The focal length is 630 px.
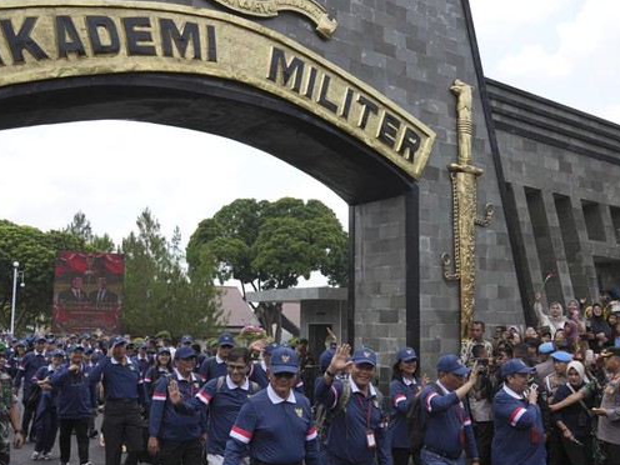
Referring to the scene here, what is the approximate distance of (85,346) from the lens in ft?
48.8

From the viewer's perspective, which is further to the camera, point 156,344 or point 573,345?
point 156,344

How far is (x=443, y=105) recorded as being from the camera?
13.3 metres

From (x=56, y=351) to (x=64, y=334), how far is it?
12231mm

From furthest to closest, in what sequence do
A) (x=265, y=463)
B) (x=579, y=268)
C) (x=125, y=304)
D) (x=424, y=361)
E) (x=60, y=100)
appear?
(x=125, y=304), (x=579, y=268), (x=424, y=361), (x=60, y=100), (x=265, y=463)

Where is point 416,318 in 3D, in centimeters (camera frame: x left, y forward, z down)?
(-205, 1210, 164)

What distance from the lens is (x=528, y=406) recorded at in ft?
20.8

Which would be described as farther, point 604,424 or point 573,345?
point 573,345

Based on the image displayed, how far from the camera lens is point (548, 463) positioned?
8338 millimetres

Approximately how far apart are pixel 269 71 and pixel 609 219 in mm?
16230

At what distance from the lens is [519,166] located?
1925 cm

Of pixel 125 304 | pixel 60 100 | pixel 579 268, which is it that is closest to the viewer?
pixel 60 100

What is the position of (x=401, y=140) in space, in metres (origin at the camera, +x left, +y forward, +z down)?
(-1.79, 12.29, -1.80)

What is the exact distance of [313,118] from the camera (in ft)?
36.5

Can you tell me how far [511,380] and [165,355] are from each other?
5.86 metres

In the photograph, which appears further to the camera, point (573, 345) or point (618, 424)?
point (573, 345)

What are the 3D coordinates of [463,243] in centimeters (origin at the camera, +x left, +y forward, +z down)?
(-310, 1279, 21)

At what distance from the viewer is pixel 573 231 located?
20883 millimetres

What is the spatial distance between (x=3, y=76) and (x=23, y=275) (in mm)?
39440

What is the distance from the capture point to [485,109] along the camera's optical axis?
45.7 feet

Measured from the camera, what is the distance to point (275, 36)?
10737 mm

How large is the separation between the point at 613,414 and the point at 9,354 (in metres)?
18.8

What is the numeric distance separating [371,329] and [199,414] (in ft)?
19.8
